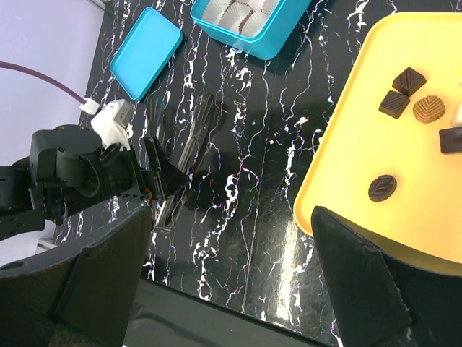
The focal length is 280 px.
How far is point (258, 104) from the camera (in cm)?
46.4
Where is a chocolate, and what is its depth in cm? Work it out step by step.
Position in the image: (409, 81)
Edges: (400, 73), (416, 90)
Size in pixels = sqrt((416 - 400)^2 + (90 - 73)^2) = 23 px
True size ≈ 2.7 cm
Distance = focal length * true size / size in pixels = 280 * 2.7 / 23 = 32.9 cm
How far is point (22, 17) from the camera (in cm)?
70.5
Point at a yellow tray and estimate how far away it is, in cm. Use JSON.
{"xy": [366, 144], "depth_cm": 35.7}
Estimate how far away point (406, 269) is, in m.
0.07
